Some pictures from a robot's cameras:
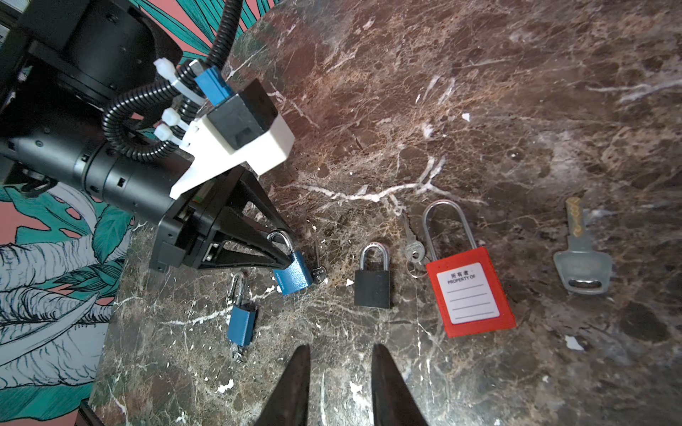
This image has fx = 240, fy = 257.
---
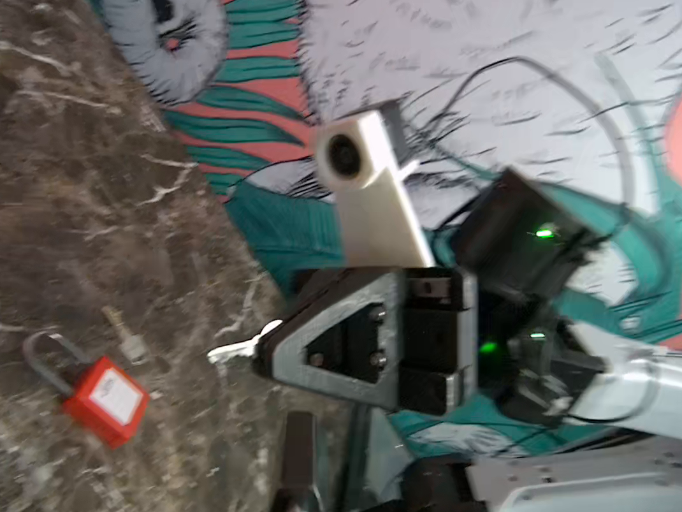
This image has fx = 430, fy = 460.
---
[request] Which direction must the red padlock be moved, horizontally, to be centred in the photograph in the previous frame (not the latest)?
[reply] left
